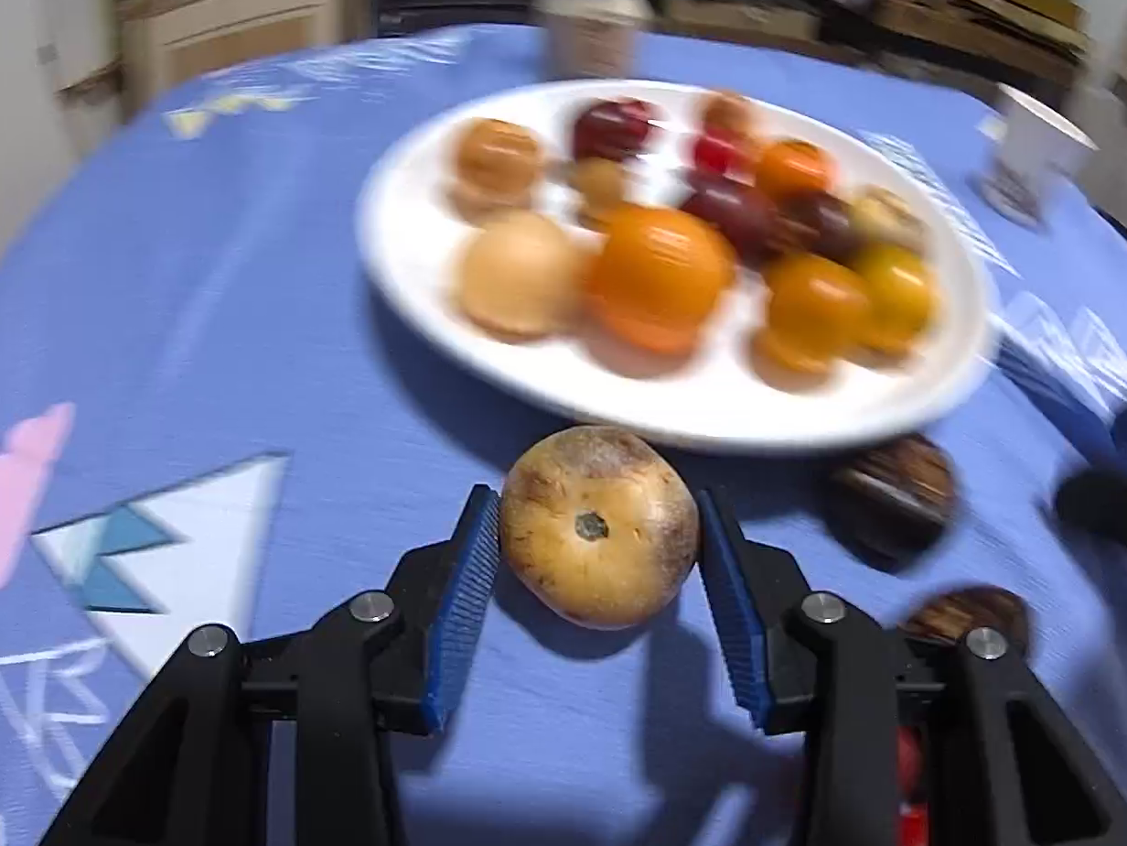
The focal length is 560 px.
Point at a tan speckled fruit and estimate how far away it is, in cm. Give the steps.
Position in the image: (601, 526)
Edge pixels: (525, 453), (672, 599)
Span in the image = √((672 − 525)² + (599 − 453)²) = 207 px
Real span ≈ 4.3 cm
Distance from the camera = focal length × real span ÷ span in the image = 560 × 4.3 ÷ 207 = 11.6 cm
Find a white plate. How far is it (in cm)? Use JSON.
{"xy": [713, 401], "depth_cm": 17.2}
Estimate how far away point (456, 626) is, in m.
0.082
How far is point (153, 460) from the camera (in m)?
0.146
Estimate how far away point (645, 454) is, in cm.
11.6
